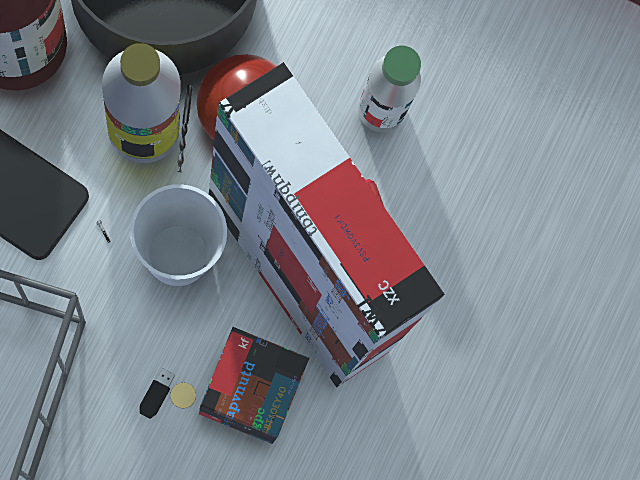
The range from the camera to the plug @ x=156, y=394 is 1.4 m.
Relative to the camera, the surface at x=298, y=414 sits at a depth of 1.4 m.
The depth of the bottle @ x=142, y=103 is 1.3 m.
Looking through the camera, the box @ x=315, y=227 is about 1.2 m away.
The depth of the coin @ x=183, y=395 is 1.4 m.
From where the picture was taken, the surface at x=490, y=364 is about 1.4 m away.
